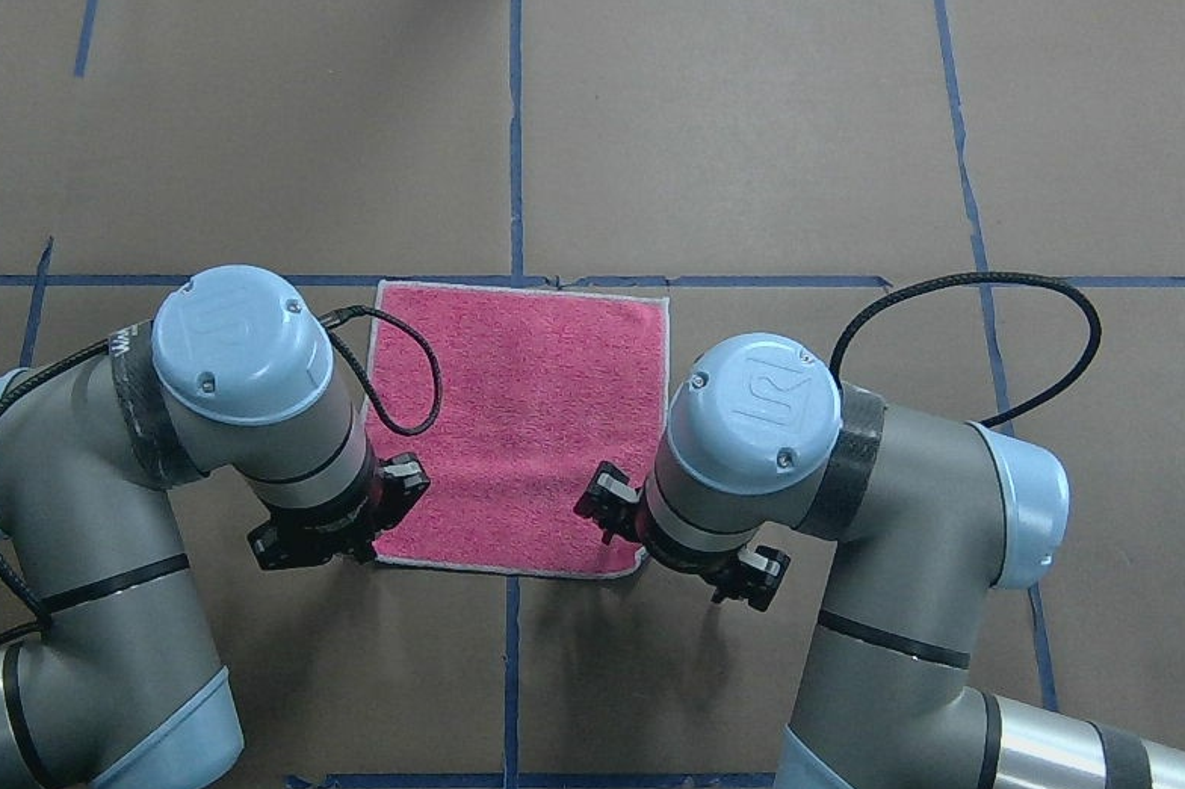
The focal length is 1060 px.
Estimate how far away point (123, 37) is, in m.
0.978
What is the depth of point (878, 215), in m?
0.928
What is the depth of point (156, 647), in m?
0.501
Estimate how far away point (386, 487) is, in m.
0.703
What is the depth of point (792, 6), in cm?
100.1
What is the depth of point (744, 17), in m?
0.994
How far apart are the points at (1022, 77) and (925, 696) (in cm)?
70.2
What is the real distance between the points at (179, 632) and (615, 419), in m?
0.425
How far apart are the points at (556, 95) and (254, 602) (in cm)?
51.8
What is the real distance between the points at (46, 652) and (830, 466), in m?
0.384
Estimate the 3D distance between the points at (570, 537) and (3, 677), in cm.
42.5
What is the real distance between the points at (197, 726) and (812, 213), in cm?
66.7
